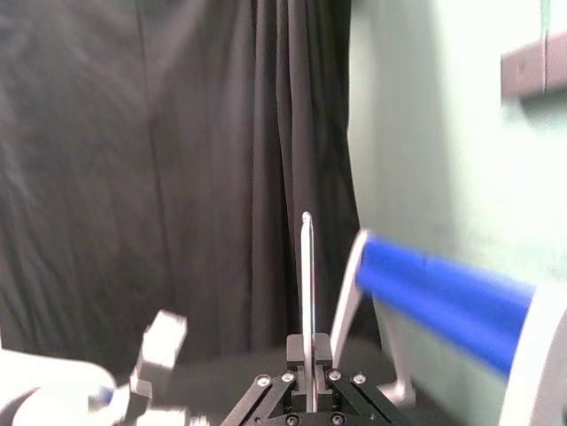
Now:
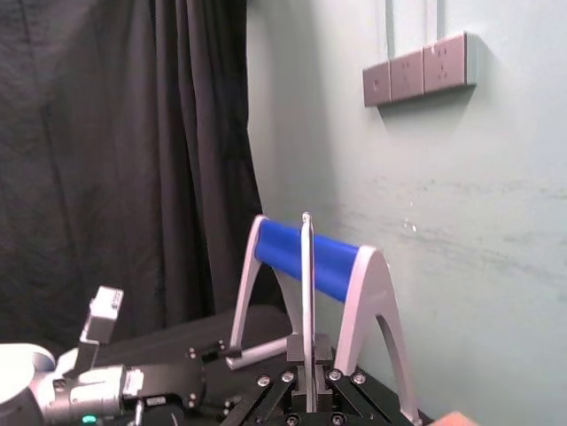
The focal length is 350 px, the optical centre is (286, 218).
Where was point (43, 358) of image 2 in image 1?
[101, 389]
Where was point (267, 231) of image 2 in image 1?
[373, 253]
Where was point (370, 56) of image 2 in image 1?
[511, 37]
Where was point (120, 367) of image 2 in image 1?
[183, 412]
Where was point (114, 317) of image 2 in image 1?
[171, 360]
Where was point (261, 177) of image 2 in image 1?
[359, 190]
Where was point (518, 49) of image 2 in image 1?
out of view
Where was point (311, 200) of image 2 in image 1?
[419, 217]
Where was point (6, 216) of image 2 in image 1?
[114, 221]
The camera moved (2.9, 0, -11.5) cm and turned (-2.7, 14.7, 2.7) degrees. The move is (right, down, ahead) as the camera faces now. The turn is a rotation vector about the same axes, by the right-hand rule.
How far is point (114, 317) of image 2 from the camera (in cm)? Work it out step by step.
Same point in image 1: (171, 360)
Lens distortion: small
With the camera's turn undone = (171, 360) rotated by (2.7, -14.7, -2.7) degrees = (71, 366)
Shift in y = 366 - 317 = 49 px
Pixels from centre = 366 - 218 = 148 px
Depth = (focal length × move down - pixels from centre × move ahead) / shift = (350 × 0 - 148 × (-11.5)) / 49 = (0 - (-1702)) / 49 = 1702 / 49 = 34.7 cm
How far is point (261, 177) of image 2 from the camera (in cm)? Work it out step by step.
Same point in image 1: (359, 190)
Lens distortion: small
With the camera's turn undone = (359, 190) rotated by (2.7, -14.7, -2.7) degrees = (267, 173)
Shift in x = 267 - 261 = 6 px, too small to triangulate
Estimated depth ≈ 145.1 cm
